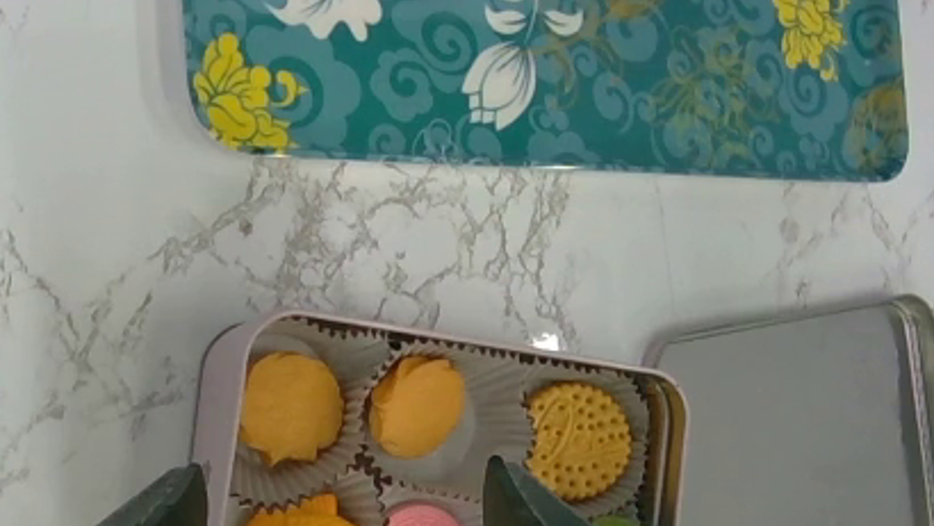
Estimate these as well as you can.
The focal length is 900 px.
Q1. How far is the teal flowered rectangular tray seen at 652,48 in front of your fingers, counting only the gripper's forward direction?
A) 197 millimeters B) 130 millimeters C) 85 millimeters D) 300 millimeters
A1. D

Q2. Am I to the right of the teal flowered rectangular tray, meaning I should slide left?
A) Yes B) No
A2. B

Q3. How far sideways must you move the gripper to be aligned with the lid seen at 821,477?
A) right 241 millimeters B) left 241 millimeters
A3. A

Q4. how far ahead along the gripper direction is the lid seen at 821,477
A) 115 millimeters B) 164 millimeters C) 80 millimeters
A4. B

